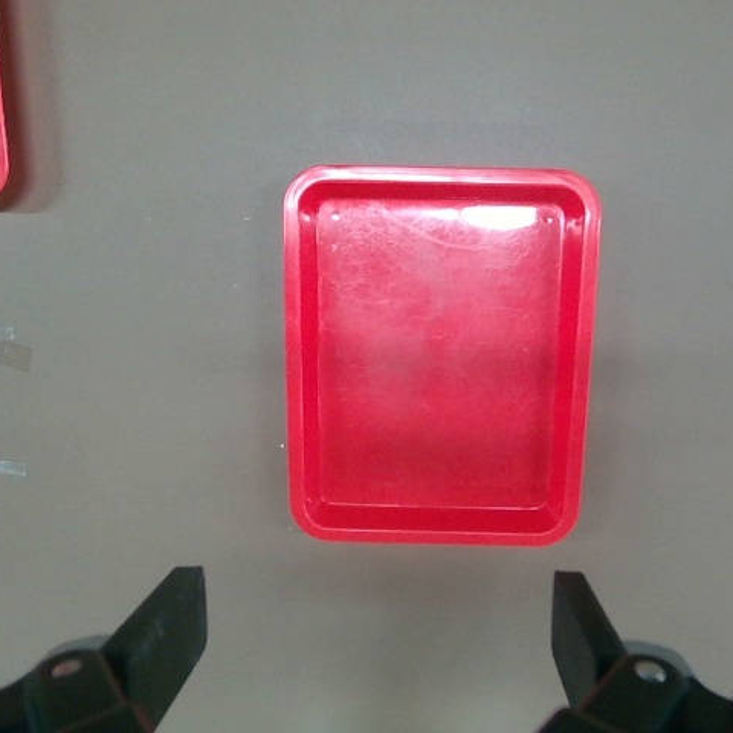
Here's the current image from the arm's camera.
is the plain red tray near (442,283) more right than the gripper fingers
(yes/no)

yes

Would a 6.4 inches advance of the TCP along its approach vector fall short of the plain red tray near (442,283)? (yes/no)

yes

